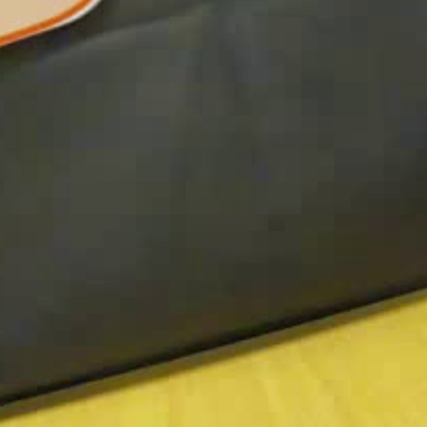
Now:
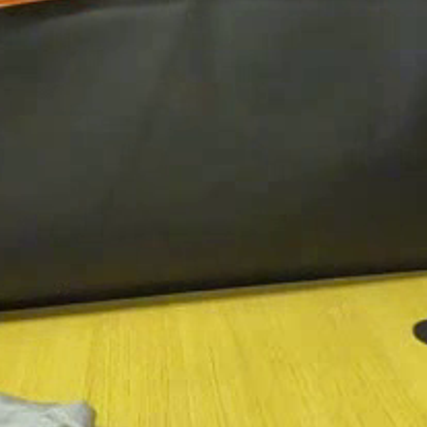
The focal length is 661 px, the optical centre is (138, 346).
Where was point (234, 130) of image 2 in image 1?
[280, 149]
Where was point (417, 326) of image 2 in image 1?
out of view
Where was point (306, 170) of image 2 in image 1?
[367, 180]
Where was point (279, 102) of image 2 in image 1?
[323, 109]
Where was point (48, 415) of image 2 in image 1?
out of view
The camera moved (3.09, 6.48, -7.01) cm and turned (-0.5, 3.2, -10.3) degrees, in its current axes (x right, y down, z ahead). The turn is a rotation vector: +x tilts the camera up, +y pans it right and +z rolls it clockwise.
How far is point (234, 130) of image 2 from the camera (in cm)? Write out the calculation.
Same point in image 1: (280, 149)
Lens distortion: too large to triangulate
Estimated depth ≈ 60.4 cm
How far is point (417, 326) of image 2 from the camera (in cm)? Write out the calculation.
Same point in image 1: out of view, so can't triangulate
Estimated depth ≈ 55.4 cm
